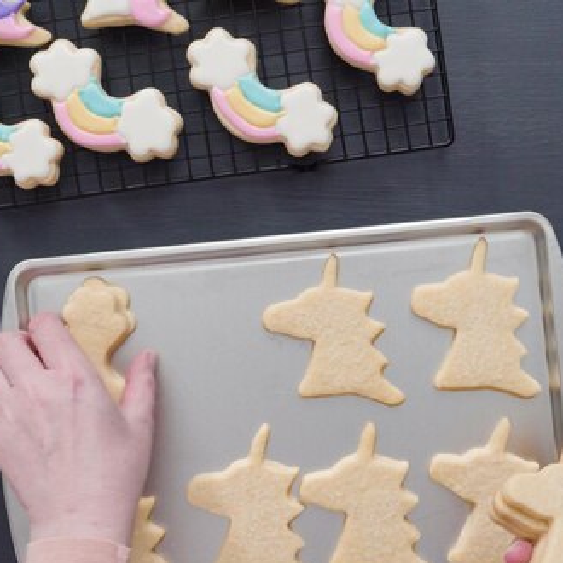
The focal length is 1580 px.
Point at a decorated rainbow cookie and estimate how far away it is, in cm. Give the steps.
Location: (103, 108)
Opposite edges: (31, 60), (174, 152)
Size in pixels = √((174 - 31)² + (152 - 60)²) = 170 px
Actual size ≈ 10.4 cm
Distance = focal length × actual size / size in pixels = 1580 × 10.4 / 170 = 96.7 cm
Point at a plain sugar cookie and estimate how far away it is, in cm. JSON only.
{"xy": [255, 517], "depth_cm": 97.9}
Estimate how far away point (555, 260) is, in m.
0.971
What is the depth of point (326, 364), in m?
0.980
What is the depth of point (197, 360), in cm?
98.3
